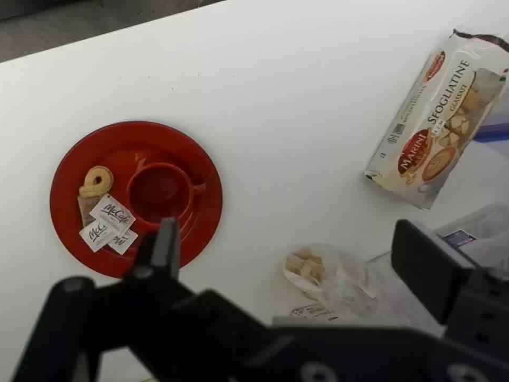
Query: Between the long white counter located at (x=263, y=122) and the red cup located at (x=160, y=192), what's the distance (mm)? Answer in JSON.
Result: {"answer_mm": 193}
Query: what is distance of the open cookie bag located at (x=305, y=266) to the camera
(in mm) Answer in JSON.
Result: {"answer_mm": 669}
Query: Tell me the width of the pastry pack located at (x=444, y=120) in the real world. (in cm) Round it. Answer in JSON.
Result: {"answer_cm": 12}
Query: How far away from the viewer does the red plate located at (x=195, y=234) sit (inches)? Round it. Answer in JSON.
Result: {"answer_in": 25}
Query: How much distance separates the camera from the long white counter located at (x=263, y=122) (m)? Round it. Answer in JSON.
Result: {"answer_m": 0.61}
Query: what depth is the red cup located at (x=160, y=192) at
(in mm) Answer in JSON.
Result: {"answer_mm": 592}
